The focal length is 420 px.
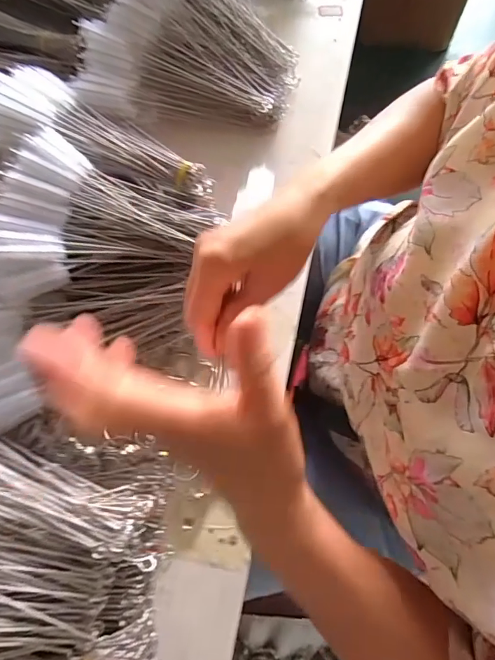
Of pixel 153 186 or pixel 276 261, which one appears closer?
pixel 276 261

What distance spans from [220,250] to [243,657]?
2.234 feet

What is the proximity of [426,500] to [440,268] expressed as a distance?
13.8 cm

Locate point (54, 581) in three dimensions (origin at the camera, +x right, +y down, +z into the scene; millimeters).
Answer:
(-135, 173, 357)

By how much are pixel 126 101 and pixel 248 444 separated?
1.312 ft

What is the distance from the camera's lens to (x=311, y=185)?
26.8cm

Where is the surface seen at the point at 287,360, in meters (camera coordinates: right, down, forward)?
(0.043, 0.025, 0.430)

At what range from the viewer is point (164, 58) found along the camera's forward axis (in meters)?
0.442

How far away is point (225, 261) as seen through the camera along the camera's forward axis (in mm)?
253

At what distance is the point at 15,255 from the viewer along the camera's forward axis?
14.17 inches

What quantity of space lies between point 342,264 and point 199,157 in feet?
0.694

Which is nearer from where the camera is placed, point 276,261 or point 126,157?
point 276,261

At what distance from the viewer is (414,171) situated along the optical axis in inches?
13.14

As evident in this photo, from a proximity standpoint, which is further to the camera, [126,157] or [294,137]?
[294,137]

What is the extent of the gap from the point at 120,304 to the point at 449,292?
29.2 cm

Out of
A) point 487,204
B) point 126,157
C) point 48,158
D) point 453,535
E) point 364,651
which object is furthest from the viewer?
point 126,157

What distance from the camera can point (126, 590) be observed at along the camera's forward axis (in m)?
0.382

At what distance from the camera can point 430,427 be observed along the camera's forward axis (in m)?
0.248

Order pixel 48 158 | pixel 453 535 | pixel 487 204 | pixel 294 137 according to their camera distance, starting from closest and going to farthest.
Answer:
pixel 487 204 < pixel 453 535 < pixel 48 158 < pixel 294 137

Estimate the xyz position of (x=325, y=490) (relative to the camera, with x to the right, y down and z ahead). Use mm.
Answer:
(82, 155, 451)

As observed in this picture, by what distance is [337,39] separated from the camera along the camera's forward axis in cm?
52.8

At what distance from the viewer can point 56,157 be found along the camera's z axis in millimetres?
373

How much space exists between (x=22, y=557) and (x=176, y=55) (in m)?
0.484
